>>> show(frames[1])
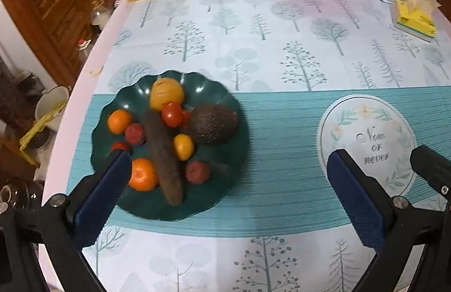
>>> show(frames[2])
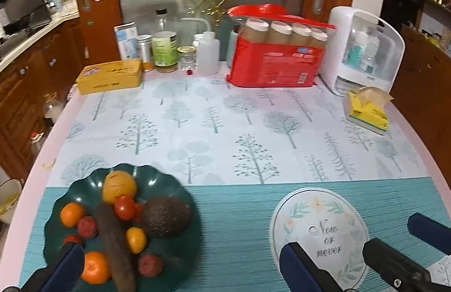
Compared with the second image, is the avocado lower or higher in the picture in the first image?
Higher.

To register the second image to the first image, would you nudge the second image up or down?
Up.

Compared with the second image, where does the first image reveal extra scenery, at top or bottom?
Bottom.

